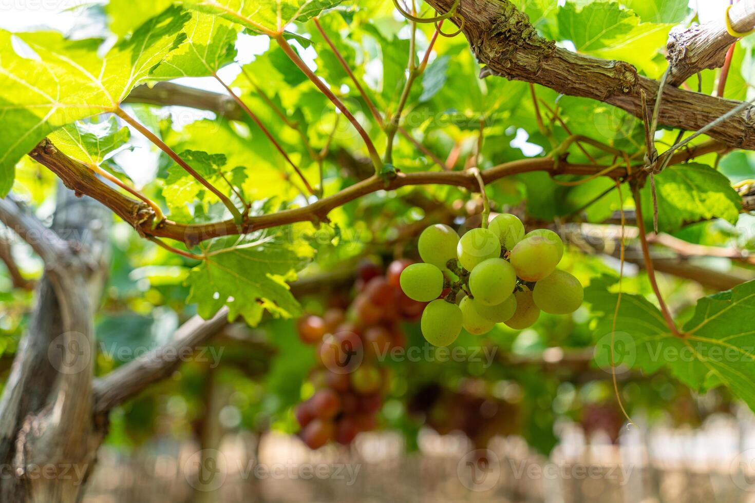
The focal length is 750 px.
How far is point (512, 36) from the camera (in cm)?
34.4
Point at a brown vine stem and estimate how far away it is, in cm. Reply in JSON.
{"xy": [309, 213], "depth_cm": 39.9}
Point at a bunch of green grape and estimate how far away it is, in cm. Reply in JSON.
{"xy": [488, 278], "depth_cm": 32.1}
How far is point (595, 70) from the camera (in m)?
0.36
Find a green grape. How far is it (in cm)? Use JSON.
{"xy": [534, 258], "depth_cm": 32.7}
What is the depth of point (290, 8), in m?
0.35
